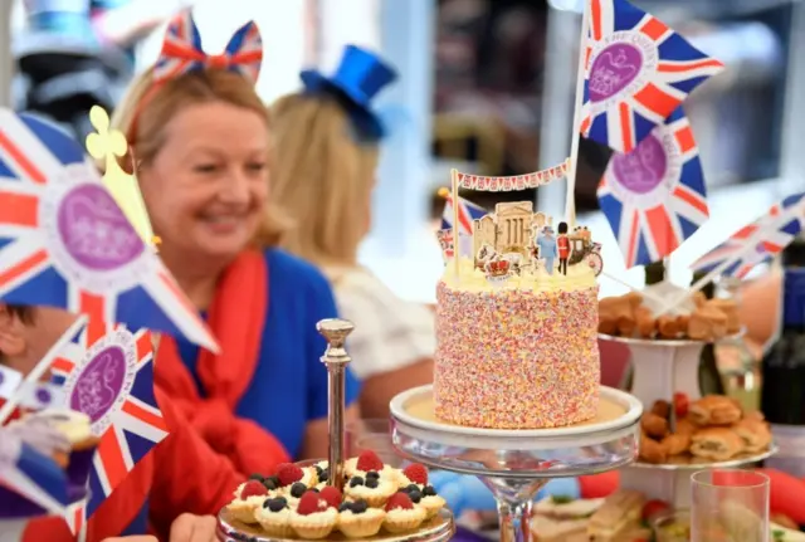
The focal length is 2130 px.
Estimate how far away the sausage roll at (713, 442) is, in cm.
242.6
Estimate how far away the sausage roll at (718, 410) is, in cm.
246.5
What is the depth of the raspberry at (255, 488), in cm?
207.8
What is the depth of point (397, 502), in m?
2.05
